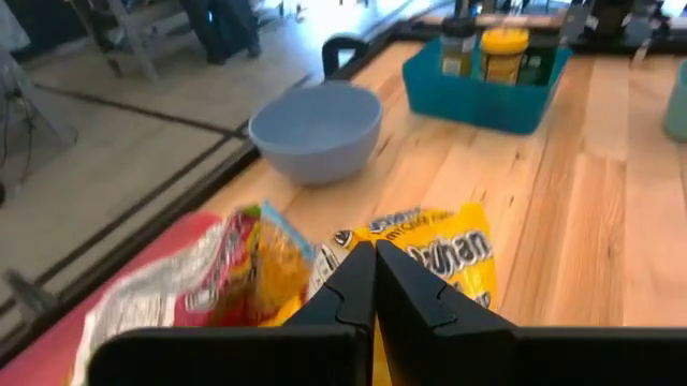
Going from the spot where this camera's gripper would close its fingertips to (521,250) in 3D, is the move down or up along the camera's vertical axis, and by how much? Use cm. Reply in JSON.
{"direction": "down", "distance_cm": 2.8}

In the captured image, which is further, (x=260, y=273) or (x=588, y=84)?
(x=588, y=84)

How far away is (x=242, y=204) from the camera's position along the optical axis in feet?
1.301

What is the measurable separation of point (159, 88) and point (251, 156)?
3.225 m

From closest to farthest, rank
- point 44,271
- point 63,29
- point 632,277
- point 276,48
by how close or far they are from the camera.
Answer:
point 632,277 < point 44,271 < point 276,48 < point 63,29

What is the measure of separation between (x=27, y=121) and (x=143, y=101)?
2.602 feet

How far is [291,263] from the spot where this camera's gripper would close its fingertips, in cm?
10.8

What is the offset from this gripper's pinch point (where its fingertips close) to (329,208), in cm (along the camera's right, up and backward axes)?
(-2.8, 0.6, -26.4)

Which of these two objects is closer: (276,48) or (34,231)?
(34,231)

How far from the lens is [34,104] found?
7.714 feet

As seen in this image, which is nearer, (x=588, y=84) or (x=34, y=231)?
(x=588, y=84)

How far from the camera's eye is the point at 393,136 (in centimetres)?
45.9

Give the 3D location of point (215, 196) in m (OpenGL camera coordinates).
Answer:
(-0.155, 0.000, -0.413)

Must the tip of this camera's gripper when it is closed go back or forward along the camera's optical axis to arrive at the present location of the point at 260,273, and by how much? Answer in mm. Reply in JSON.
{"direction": "forward", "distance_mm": 96}

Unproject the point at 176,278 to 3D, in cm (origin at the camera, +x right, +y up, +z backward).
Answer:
(-9.9, -4.8, -20.2)

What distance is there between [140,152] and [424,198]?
96.06 inches

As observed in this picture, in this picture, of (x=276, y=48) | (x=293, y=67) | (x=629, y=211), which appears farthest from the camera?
(x=276, y=48)

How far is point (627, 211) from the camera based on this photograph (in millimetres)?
316

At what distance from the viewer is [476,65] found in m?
0.475

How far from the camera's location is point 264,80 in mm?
2909

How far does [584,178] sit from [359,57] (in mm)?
438

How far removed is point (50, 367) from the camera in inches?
8.87

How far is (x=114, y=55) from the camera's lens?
10.818 feet

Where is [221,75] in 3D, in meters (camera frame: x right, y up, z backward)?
(-1.127, 1.098, -3.145)

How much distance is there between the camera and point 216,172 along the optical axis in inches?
16.75

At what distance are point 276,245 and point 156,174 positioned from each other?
2.168 meters

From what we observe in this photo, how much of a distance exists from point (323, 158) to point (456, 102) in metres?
0.209
